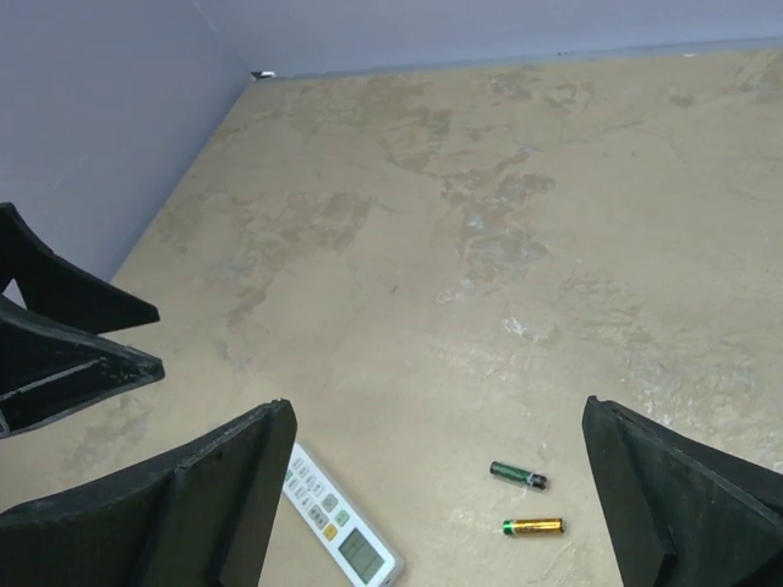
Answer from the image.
Is the gripper currently to the right of the remote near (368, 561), so that it must move left? Write 1 for yes and 0 for no.
1
Looking at the image, how far left or right of the fingertips is the gold-orange cylindrical battery? Roughly is fine. Reply in plain English.
Compared with the fingertips, the gold-orange cylindrical battery sits off to the side by 0.07 m to the right.
how much further does the gripper need to advance to be level with the gold-orange cylindrical battery
Roughly is fine. Reply in plain English.
Along the tool axis, the gold-orange cylindrical battery sits beyond the tool tip by 0.06 m.
how far do I still have to push forward to be even with the remote
Roughly is fine. Reply in plain English.
Along where the gripper points, the separation between its tips and the remote is 0.05 m.
